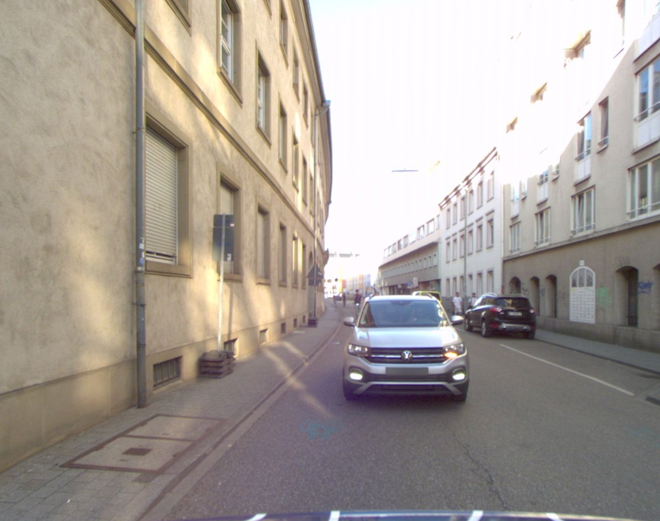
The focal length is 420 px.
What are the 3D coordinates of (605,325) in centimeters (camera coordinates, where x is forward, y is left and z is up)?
(1314, -880, -210)

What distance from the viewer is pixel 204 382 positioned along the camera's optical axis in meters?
7.43

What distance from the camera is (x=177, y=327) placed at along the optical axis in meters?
6.82

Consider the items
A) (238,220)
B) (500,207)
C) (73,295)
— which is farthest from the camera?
(500,207)

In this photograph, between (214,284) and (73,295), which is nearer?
(73,295)

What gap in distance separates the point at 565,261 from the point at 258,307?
39.2ft

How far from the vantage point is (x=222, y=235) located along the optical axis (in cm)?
785

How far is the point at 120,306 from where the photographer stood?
5285mm

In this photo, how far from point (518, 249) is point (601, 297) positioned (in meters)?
8.13

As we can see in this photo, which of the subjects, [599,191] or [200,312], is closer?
[200,312]

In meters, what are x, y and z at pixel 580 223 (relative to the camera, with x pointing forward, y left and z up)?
(15.33, -9.08, 1.29)

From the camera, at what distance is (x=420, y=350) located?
218 inches

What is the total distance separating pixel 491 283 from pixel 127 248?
2397 centimetres

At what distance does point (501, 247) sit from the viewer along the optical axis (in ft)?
78.0

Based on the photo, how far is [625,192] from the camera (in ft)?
41.1

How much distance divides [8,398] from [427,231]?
4311 cm

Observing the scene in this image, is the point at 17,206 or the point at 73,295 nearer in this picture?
the point at 17,206

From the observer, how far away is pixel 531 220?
19.6 m

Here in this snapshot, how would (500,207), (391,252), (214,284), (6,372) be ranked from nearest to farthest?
(6,372)
(214,284)
(500,207)
(391,252)

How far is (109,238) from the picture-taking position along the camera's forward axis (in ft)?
16.9

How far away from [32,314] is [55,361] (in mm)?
562

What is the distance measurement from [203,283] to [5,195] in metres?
4.32

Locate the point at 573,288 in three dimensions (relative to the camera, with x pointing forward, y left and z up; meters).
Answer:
(15.42, -9.03, -1.08)
